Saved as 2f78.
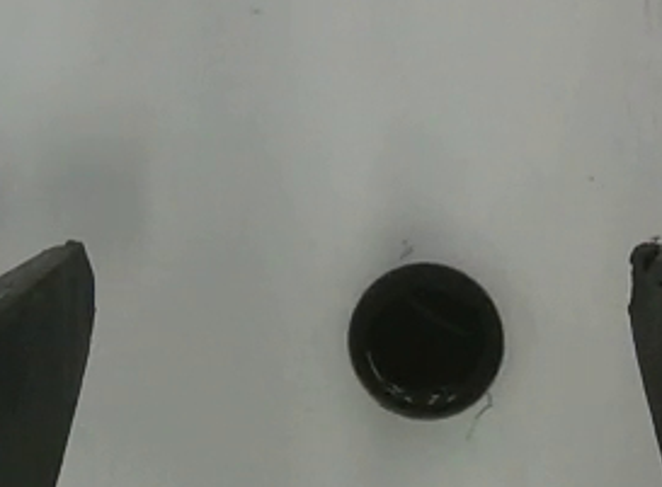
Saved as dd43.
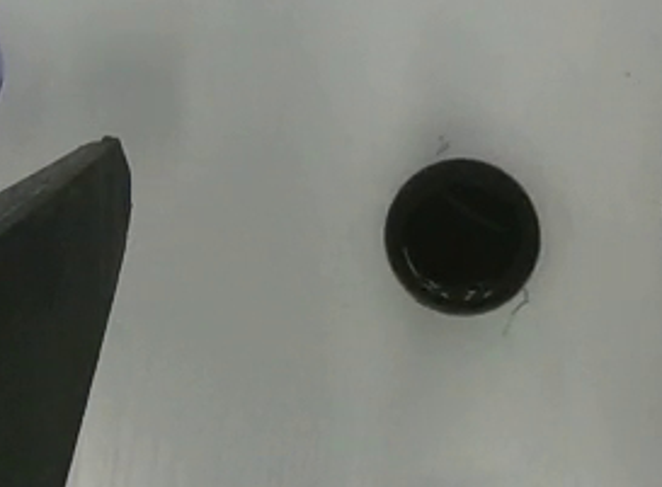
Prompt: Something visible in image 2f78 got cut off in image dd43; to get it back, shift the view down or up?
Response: Up

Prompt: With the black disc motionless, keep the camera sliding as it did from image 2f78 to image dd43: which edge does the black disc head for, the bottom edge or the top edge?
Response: The top edge

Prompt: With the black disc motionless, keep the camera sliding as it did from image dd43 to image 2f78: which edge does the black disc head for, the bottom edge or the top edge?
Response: The bottom edge

